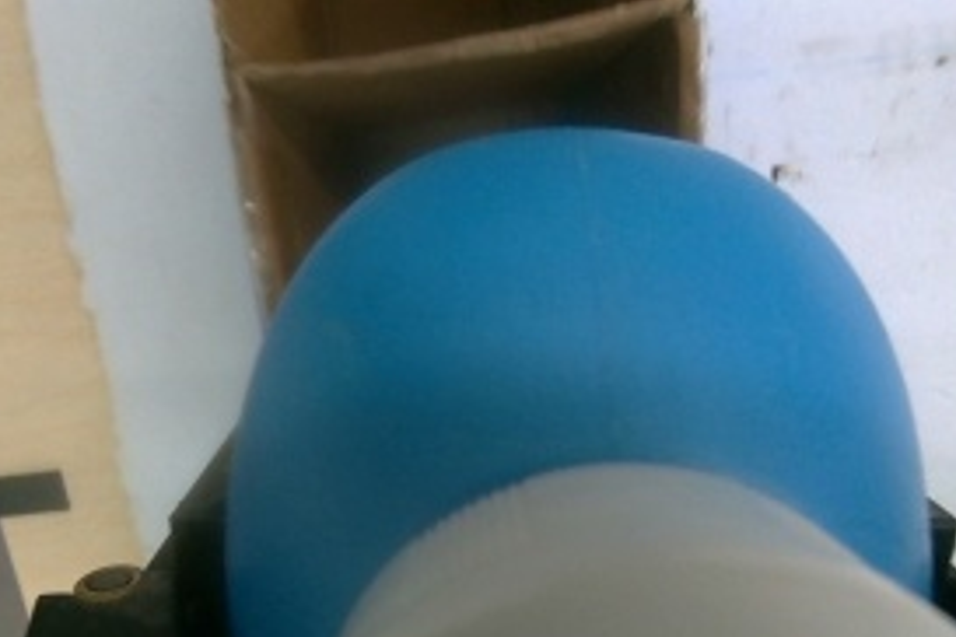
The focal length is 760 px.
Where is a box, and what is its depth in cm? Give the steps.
Location: (372, 78)
Edge pixels: (240, 154), (697, 86)
Apparent size = sqrt((697 - 240)^2 + (154 - 86)^2) = 462 px
Real size: about 9.9 cm
Distance from the camera = focal length * real size / apparent size = 760 * 9.9 / 462 = 16.3 cm
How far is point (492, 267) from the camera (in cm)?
8.9
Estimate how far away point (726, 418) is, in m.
0.09
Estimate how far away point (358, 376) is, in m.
0.09
